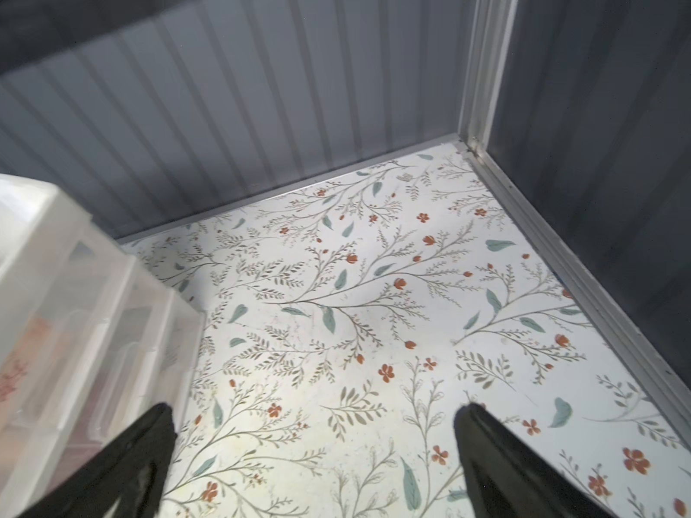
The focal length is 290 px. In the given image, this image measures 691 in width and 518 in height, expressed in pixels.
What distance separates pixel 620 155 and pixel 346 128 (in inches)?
13.54

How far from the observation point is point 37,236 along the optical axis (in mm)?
203

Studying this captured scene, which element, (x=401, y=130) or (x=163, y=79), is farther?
(x=401, y=130)

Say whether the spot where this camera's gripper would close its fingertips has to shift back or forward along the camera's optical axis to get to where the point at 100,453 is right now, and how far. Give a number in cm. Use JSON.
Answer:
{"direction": "back", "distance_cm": 2.8}

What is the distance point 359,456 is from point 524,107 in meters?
0.454

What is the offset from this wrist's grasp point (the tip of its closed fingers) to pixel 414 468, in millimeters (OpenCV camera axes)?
(69, 126, 175)

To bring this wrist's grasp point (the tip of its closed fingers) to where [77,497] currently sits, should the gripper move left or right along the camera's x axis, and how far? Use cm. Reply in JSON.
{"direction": "left", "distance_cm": 4.8}

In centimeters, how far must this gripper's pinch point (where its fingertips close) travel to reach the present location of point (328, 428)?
23.0

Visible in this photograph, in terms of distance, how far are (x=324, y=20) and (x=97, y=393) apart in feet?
1.536

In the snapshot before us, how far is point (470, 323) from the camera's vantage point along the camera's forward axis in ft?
1.112

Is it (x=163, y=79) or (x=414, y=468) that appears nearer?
(x=414, y=468)

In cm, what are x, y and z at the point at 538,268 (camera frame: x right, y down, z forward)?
(22.5, 1.0, 36.5)

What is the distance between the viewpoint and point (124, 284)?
0.268m

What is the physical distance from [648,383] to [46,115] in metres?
0.778

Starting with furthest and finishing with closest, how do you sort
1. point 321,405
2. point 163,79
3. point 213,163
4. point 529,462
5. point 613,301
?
point 213,163, point 163,79, point 613,301, point 321,405, point 529,462

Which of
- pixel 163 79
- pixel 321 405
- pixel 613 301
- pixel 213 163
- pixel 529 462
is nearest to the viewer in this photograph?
pixel 529 462

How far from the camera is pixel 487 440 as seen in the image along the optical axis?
0.275 feet

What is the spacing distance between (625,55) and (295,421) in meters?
0.459

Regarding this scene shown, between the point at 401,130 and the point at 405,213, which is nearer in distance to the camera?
the point at 405,213

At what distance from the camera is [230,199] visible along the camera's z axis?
55.3 centimetres

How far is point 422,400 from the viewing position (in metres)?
0.300

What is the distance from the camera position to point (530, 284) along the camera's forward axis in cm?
35.5

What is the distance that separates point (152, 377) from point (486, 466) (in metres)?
0.316

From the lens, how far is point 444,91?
479 mm

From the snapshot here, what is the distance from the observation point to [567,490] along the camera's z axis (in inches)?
2.59

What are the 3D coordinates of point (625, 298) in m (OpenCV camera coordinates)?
(0.300, 0.040, 0.344)

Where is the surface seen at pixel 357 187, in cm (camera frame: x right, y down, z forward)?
(1.8, -11.2, 49.1)
